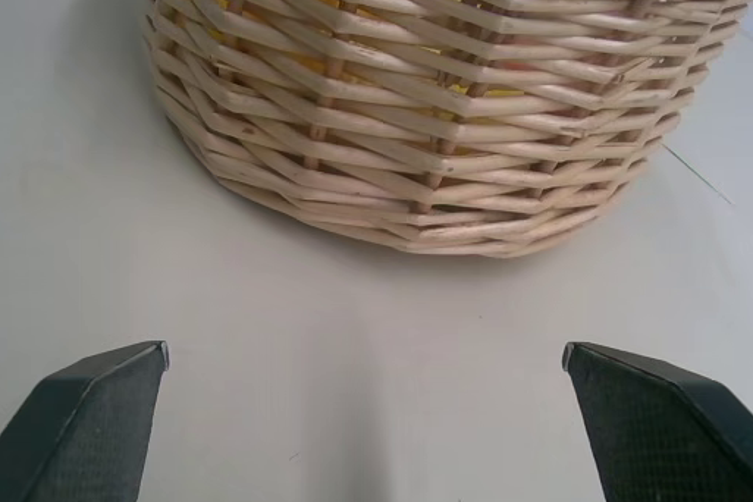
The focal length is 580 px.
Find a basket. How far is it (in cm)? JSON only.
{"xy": [422, 104], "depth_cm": 15.0}
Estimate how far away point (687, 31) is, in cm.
15.3
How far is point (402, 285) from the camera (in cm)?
18.7
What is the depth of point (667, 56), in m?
0.16
